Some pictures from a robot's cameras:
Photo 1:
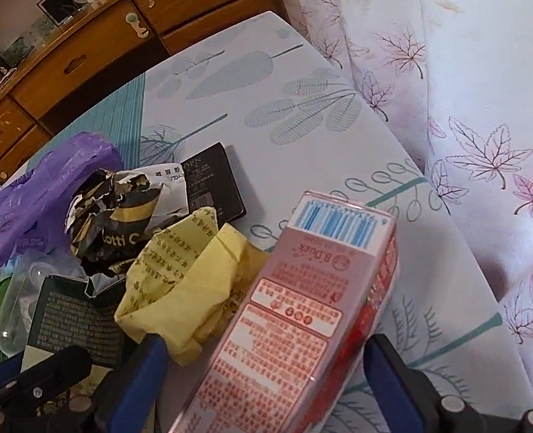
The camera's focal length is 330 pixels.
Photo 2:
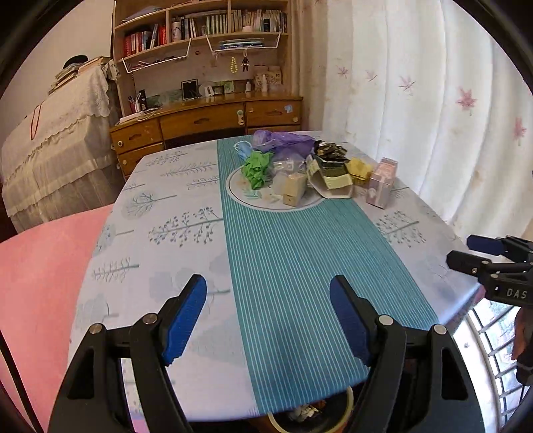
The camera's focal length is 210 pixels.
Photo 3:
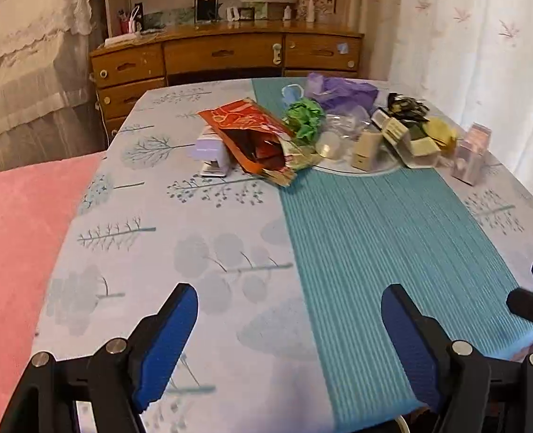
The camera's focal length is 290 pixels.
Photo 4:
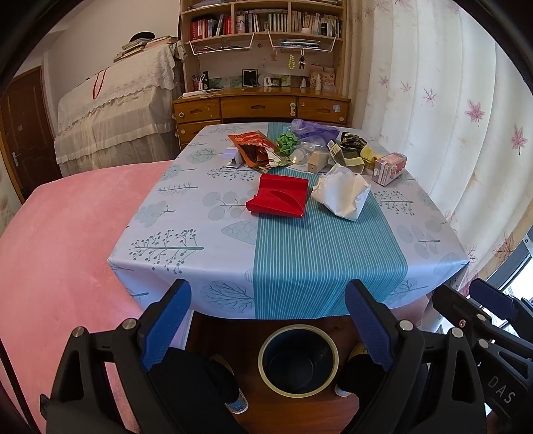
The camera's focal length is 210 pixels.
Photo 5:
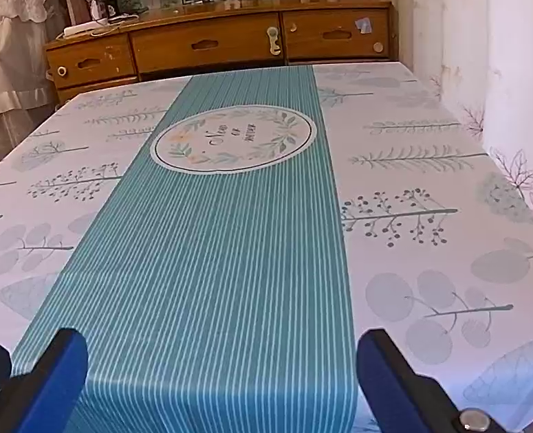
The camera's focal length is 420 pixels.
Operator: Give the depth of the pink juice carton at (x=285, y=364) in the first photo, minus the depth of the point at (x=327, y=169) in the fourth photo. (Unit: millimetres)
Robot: -358 millimeters.
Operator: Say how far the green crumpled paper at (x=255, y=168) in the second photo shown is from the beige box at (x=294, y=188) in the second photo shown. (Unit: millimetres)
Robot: 81 millimeters.
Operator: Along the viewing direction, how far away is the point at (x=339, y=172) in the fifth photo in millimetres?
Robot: 412 millimeters.
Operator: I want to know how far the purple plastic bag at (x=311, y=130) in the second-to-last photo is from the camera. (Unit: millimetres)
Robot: 489 millimeters.
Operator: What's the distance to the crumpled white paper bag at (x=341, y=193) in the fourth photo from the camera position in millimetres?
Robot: 310 millimeters.
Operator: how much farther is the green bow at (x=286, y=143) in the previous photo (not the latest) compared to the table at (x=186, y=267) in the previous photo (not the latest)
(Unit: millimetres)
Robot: 206 millimeters.
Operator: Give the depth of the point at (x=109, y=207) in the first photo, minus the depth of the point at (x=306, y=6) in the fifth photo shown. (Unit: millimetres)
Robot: -991 millimeters.
